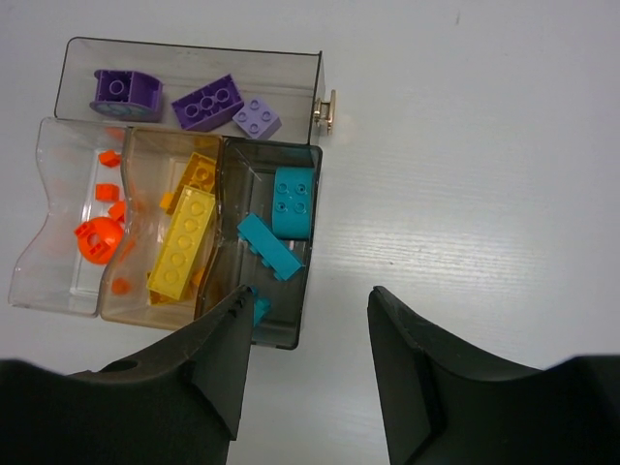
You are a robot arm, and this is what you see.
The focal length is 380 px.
Please identify which of the spot at (555, 328) and the spot at (238, 293) is nearest the camera.
spot at (238, 293)

I want to know how far the spot at (366, 449) is from the camera. Report lengths in inches.
13.3

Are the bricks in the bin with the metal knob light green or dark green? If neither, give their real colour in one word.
Purple

In this picture, how far from the camera is the spot at (367, 208)? Report lengths in inches.
14.1

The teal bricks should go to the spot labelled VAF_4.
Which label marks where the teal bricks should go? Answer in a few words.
The label VAF_4

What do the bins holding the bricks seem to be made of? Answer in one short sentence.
They seem to be made of see-through plastic.

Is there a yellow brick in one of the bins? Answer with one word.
Yes

The small beige knob at pixel (329, 109) is how far from the camera? Report lengths in inches.
12.8

